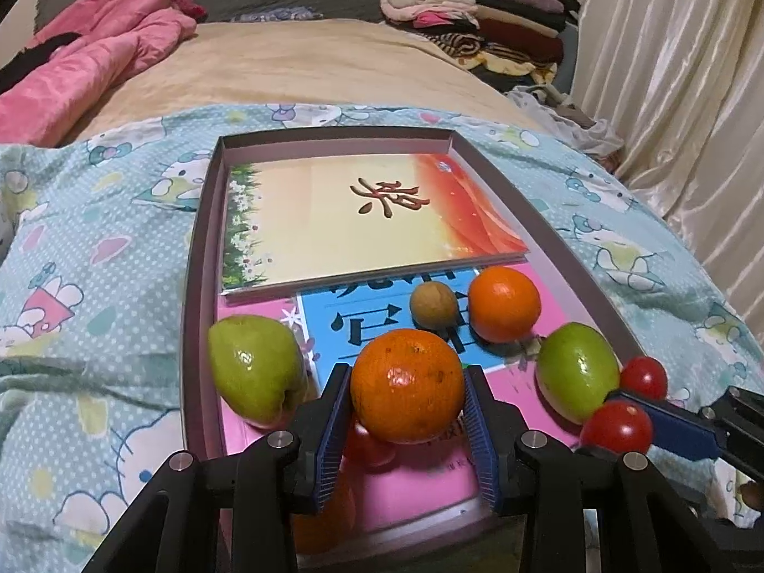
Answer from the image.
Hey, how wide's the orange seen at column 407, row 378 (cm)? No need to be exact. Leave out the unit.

4

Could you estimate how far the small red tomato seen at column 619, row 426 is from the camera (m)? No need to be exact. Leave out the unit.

0.09

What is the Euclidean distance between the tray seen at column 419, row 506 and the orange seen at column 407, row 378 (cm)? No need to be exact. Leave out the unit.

7

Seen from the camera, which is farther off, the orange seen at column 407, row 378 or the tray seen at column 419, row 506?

tray

